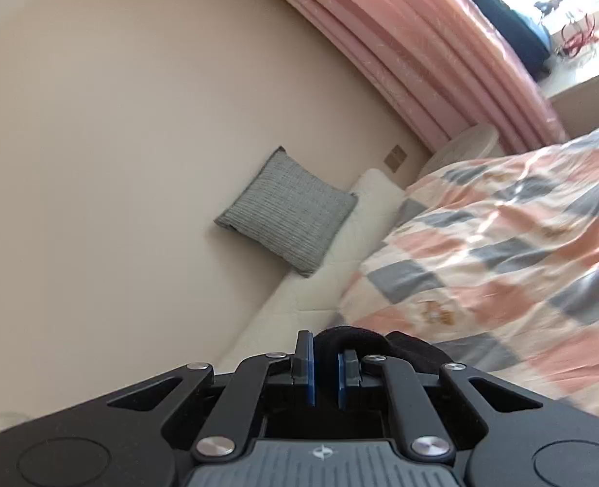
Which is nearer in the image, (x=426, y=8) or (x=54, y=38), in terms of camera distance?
(x=54, y=38)

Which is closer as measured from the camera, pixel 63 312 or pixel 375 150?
pixel 63 312

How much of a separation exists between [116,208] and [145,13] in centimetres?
78.5

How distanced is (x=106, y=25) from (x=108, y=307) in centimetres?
100.3

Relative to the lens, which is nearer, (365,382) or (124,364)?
(365,382)

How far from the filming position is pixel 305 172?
1334mm

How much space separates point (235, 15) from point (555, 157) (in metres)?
1.31

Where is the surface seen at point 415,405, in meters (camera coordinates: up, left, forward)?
(-0.034, -0.024, 0.068)

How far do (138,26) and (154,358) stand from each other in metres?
1.17

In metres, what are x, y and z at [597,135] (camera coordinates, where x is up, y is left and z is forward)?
(0.288, -0.746, 0.651)

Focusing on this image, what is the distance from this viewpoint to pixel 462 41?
48.14 inches

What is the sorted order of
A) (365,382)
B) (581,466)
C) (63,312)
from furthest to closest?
1. (63,312)
2. (365,382)
3. (581,466)

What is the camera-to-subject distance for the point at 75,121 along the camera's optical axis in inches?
37.32

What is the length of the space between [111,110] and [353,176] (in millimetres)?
960

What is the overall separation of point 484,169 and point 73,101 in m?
1.30

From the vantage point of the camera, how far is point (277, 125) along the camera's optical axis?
4.347 feet

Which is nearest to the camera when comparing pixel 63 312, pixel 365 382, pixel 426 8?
pixel 365 382

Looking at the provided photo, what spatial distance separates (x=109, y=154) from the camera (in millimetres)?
1003

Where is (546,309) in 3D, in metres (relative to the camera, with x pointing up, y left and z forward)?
(-0.115, -0.441, 0.528)

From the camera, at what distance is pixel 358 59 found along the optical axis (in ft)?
5.12

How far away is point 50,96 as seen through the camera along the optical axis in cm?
90.6

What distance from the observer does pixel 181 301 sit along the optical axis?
106.8cm

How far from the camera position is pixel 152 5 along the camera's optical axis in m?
1.11
